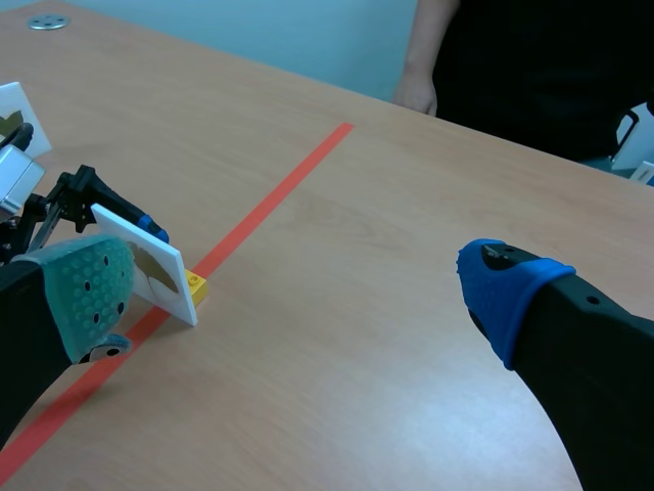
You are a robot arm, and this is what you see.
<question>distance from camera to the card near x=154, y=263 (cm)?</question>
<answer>Around 31.9 centimetres.</answer>
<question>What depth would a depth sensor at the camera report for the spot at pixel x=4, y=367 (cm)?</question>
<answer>I'd estimate 7.6 centimetres.</answer>
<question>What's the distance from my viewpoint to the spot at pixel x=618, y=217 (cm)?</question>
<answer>It's roughly 49.7 centimetres from the lens.</answer>
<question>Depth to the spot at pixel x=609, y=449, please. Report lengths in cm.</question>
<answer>Looks like 7.2 centimetres.</answer>
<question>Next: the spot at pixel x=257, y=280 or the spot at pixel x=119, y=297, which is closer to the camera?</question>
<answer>The spot at pixel x=119, y=297 is nearer the lens.</answer>
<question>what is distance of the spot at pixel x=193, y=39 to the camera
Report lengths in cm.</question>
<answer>I'd say 101.7 centimetres.</answer>
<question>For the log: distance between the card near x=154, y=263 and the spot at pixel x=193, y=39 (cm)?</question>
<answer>It's about 90.9 centimetres.</answer>
